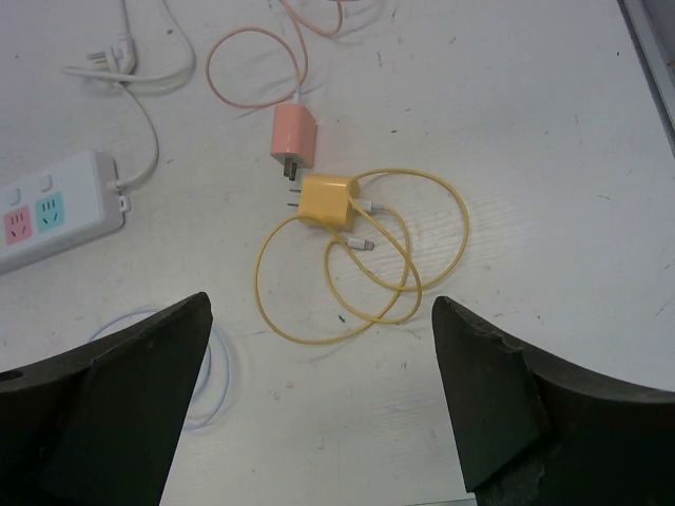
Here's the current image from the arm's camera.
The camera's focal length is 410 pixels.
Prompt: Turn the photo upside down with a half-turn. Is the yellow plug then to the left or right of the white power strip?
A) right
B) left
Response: B

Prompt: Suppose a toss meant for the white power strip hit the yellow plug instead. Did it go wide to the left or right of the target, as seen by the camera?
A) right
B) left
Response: A

